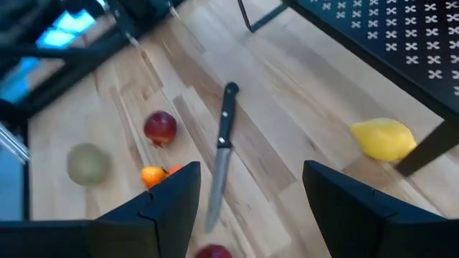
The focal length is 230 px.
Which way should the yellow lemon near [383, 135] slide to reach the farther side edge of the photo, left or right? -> Left
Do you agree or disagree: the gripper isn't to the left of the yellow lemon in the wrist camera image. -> Disagree
